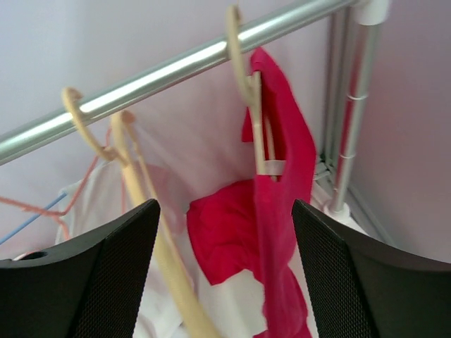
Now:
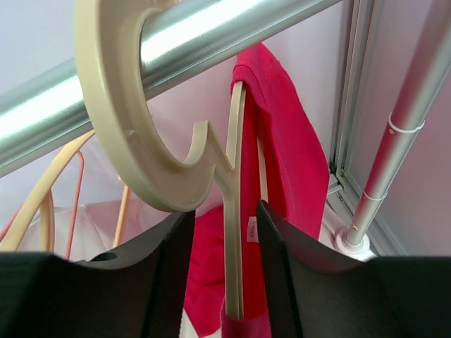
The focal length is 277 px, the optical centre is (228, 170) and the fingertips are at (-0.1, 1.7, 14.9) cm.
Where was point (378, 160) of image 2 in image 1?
[346, 125]
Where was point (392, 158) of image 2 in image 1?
[353, 120]
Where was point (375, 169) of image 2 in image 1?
[345, 133]
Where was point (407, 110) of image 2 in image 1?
[357, 83]
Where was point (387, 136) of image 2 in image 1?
[349, 105]
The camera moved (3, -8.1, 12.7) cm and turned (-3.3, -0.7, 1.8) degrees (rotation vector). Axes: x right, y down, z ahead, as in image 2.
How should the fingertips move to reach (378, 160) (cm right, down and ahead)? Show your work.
Match in image 1: (346, 125)
Lens distortion: small
Corrected for the turn = (346, 125) rotated by (3.3, 0.7, -1.8) degrees = (350, 104)
Parallax in y = 104 - 160 = -56 px
Pixels from centre = 104 - 170 = -66 px
Depth = (focal length * move down - pixels from centre * move ahead) / parallax = (277 * (-8.1) - (-66) * 12.7) / (-56) = (-2243.7 - (-838.2)) / (-56) = -1405.5 / (-56) = 25.1 cm
Right of the camera ≈ 13.8 cm
Down from the camera ≈ -1.0 cm
From the fingertips = (right, down, depth) - fingertips = (13.8, -1.0, 25.1) - (-0.1, 1.7, 14.9) = (13.9, -2.7, 10.2) cm
Would the fingertips close on that exact spot? no
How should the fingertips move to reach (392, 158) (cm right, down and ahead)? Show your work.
Match in image 1: (353, 120)
Lens distortion: small
Corrected for the turn = (353, 120) rotated by (3.3, 0.7, -1.8) degrees = (357, 99)
Parallax in y = 99 - 158 = -59 px
Pixels from centre = 99 - 170 = -71 px
Depth = (focal length * move down - pixels from centre * move ahead) / parallax = (277 * (-8.1) - (-71) * 12.7) / (-59) = (-2243.7 - (-901.7)) / (-59) = -1342 / (-59) = 22.7 cm
Right of the camera ≈ 13.6 cm
Down from the camera ≈ -1.1 cm
From the fingertips = (right, down, depth) - fingertips = (13.6, -1.1, 22.7) - (-0.1, 1.7, 14.9) = (13.7, -2.8, 7.8) cm
Would the fingertips close on that exact spot? no
